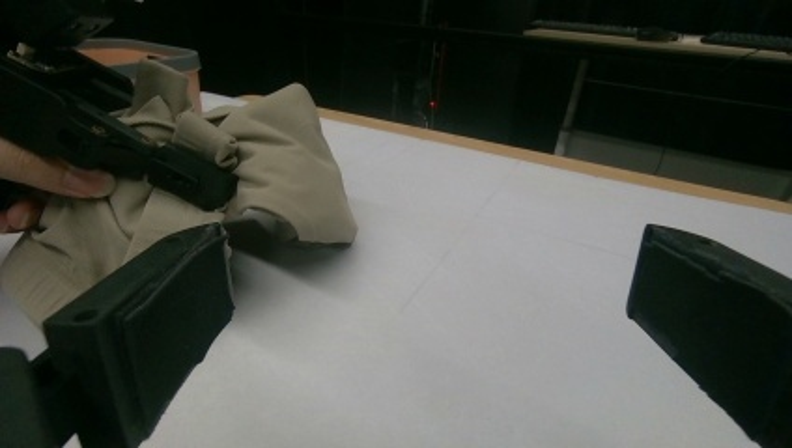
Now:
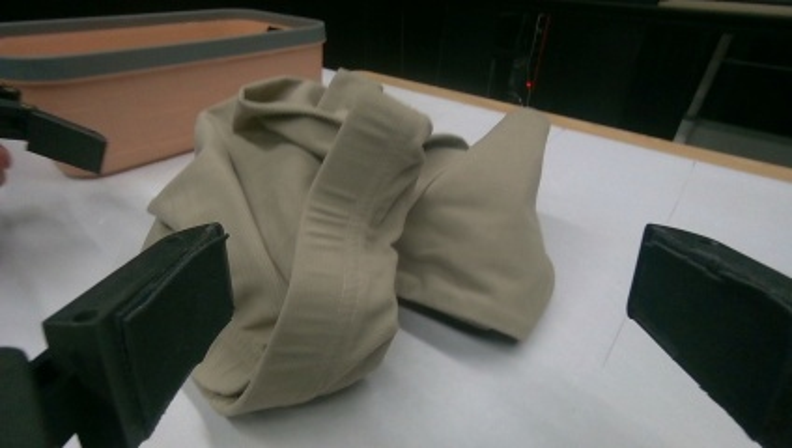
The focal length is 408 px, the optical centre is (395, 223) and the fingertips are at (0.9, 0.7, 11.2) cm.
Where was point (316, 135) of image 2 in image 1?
[158, 137]
